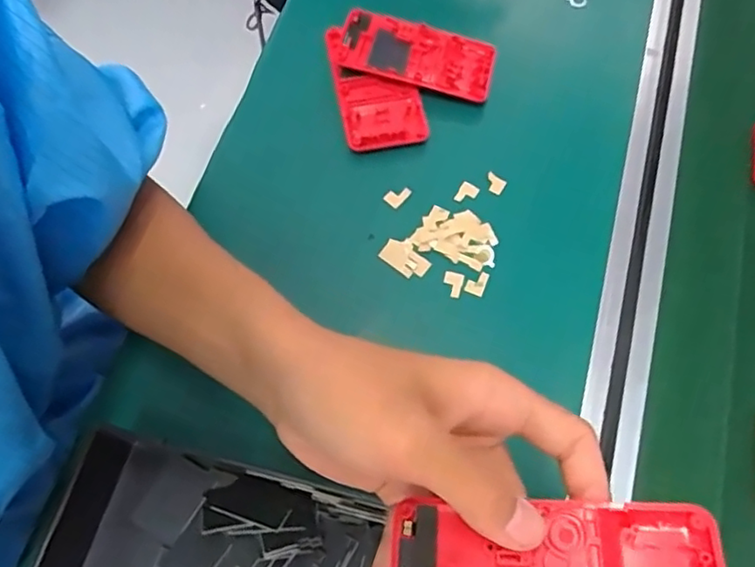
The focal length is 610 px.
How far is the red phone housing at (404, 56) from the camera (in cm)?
48.1
